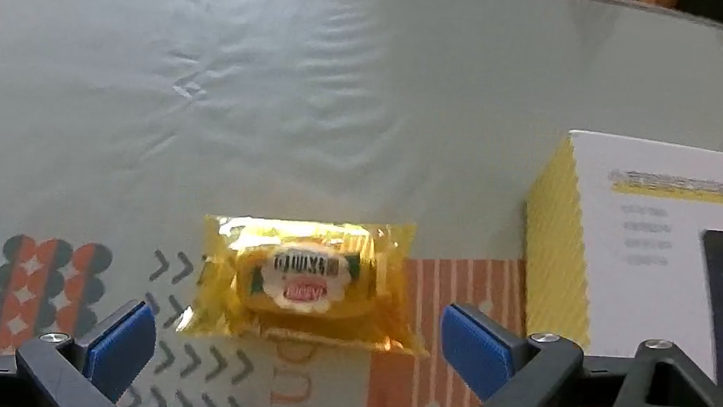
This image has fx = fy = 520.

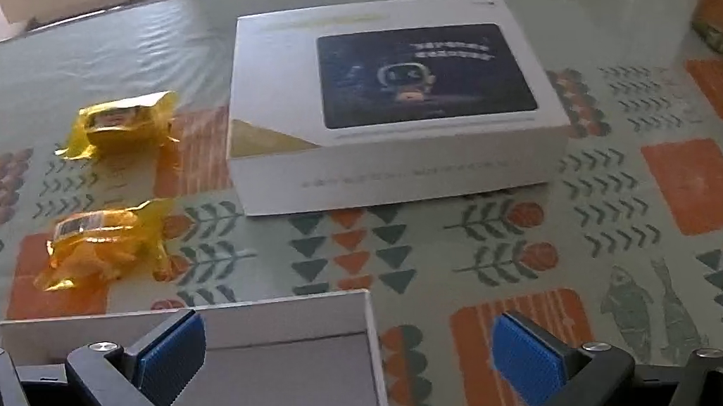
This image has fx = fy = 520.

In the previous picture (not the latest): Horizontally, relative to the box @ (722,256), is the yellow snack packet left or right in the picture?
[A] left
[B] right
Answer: [A]
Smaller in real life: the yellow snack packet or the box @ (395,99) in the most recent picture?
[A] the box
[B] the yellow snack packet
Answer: [B]
